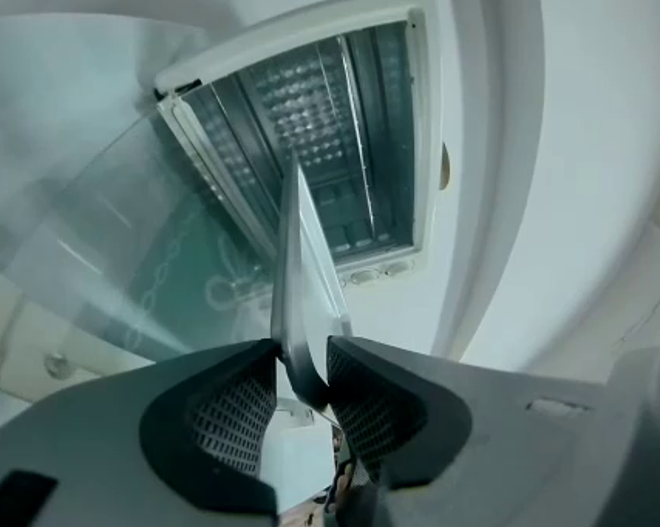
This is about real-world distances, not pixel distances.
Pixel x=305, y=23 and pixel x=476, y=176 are 30.4 inches apart.
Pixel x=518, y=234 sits 27.6 inches from the camera.
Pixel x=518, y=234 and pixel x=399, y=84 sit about 30.6 inches from each other.
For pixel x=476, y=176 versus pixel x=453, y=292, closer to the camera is pixel x=476, y=176.
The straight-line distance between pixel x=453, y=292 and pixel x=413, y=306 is 8.5 inches.
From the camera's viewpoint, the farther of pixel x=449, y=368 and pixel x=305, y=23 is pixel x=305, y=23.
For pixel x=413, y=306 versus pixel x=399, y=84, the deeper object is pixel x=413, y=306.
